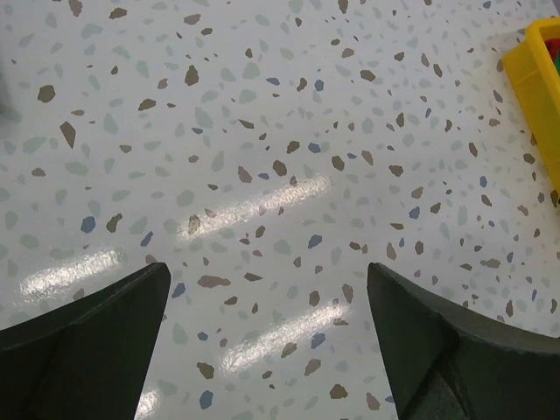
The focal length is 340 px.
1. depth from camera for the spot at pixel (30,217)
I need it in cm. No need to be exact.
30
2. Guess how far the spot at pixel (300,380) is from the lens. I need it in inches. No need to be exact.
13
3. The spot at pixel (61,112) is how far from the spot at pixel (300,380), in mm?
351
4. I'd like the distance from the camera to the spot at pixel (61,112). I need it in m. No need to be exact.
0.33
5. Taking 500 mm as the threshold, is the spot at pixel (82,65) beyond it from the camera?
No
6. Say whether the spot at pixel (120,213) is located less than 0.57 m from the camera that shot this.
Yes
